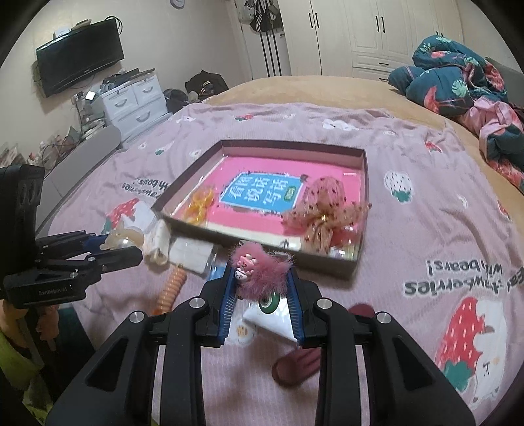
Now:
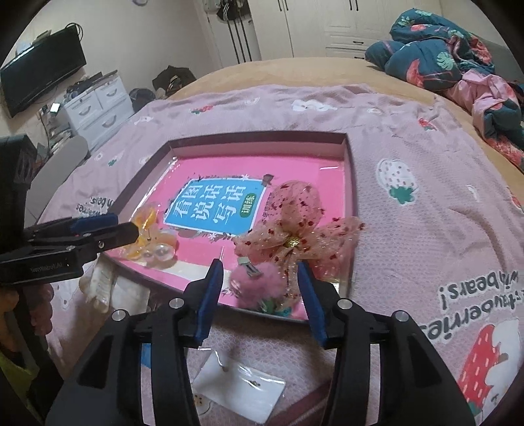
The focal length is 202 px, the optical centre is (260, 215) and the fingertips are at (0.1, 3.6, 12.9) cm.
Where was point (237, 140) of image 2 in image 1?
[279, 146]
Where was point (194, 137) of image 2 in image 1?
[243, 140]
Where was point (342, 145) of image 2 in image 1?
[361, 158]
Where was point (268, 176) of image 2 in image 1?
[304, 175]
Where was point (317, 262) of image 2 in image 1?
[341, 229]
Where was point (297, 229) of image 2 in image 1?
[328, 208]
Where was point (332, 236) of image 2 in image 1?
[352, 212]
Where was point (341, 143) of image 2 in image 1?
[360, 156]
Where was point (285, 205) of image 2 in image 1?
[321, 192]
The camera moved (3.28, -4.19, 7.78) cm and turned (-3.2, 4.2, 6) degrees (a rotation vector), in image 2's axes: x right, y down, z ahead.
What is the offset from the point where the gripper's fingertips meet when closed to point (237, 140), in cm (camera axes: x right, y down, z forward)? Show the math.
Match in image 1: (279, 146)
Lens distortion: too large to triangulate
Estimated depth ≈ 28.9 cm
Right of the camera ≈ -3.4 cm
Down from the camera ≈ -11.3 cm
Offset = (right, down, depth) - fingertips = (-3.4, -11.3, 28.9) - (0.1, 3.6, 12.9) = (-3.5, -14.9, 16.0) cm
Would closing now pinch that exact spot? no
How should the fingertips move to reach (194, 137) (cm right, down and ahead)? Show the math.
Match in image 1: (243, 140)
Lens distortion: too large to triangulate
Estimated depth ≈ 30.5 cm
Right of the camera ≈ -10.9 cm
Down from the camera ≈ -13.0 cm
Offset = (right, down, depth) - fingertips = (-10.9, -13.0, 30.5) - (0.1, 3.6, 12.9) = (-11.0, -16.6, 17.6) cm
Would closing now pinch that exact spot? no
